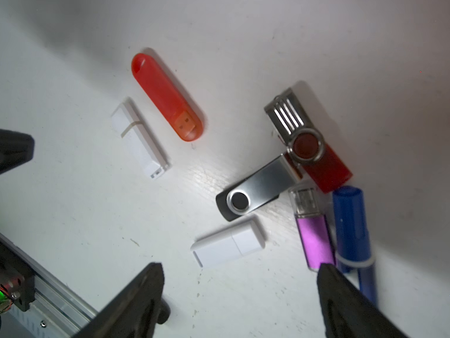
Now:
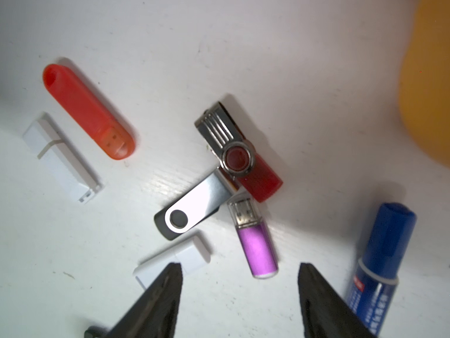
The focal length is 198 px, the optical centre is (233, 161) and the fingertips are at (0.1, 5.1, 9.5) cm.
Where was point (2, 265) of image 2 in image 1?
[85, 226]
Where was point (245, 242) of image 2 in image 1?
[304, 232]
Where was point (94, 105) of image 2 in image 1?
[171, 91]
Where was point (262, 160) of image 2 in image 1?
[331, 149]
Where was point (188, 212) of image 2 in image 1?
[249, 196]
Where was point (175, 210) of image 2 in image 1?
[237, 193]
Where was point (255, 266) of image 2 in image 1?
[312, 258]
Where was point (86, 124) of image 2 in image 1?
[163, 107]
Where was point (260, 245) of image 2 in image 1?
[319, 237]
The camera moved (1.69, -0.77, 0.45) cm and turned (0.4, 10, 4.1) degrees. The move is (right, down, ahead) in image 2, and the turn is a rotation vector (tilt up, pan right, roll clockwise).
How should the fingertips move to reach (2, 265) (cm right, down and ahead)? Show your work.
In image 1: (85, 226)
Lens distortion: small
With the camera's turn undone = (85, 226) rotated by (-0.4, -10, -4.1) degrees = (28, 252)
Disparity in x = 28 - 2 = 26 px
Pixels from centre = 28 - 233 = -205 px
Depth = (focal length * move right - pixels from centre * move ahead) / disparity = (198 * 1.69 - (-205) * 0.45) / 26 = (334.62 - (-92.25)) / 26 = 426.87 / 26 = 16.4 cm
Right of the camera: about -19.2 cm
Down from the camera: about 8.0 cm
Offset = (right, down, depth) - fingertips = (-19.2, 8.0, 16.4) - (0.1, 5.1, 9.5) = (-19.3, 2.9, 6.9) cm
Between the fingers? no
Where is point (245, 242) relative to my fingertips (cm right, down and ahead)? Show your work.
In image 1: (304, 232)
Lens distortion: small
With the camera's turn undone = (304, 232) rotated by (-0.4, -10, -4.1) degrees = (272, 226)
Disparity in x = 272 - 245 = 27 px
Pixels from centre = 272 - 233 = 39 px
Depth = (focal length * move right - pixels from centre * move ahead) / disparity = (198 * 1.69 - 39 * 0.45) / 27 = (334.62 - 17.55) / 27 = 317.07 / 27 = 11.7 cm
Right of the camera: about 0.7 cm
Down from the camera: about 4.4 cm
Offset = (right, down, depth) - fingertips = (0.7, 4.4, 11.7) - (0.1, 5.1, 9.5) = (0.6, -0.7, 2.2) cm
Between the fingers? no
